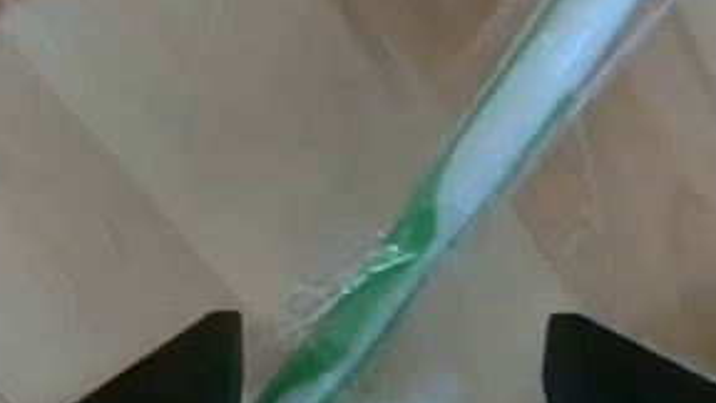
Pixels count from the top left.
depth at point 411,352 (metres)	0.137
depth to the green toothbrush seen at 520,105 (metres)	0.121
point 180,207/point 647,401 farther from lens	point 180,207
